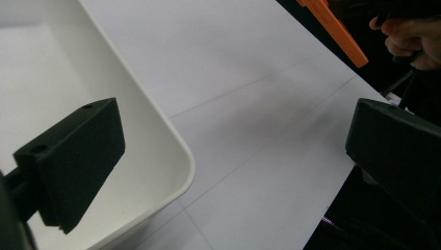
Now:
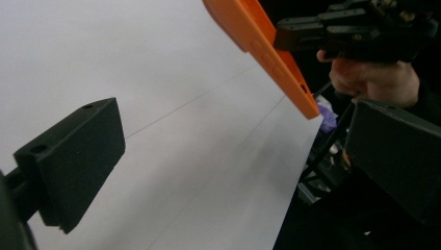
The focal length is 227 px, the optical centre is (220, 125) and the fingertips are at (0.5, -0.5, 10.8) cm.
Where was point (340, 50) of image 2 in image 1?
[389, 11]
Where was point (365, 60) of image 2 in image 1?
[413, 17]
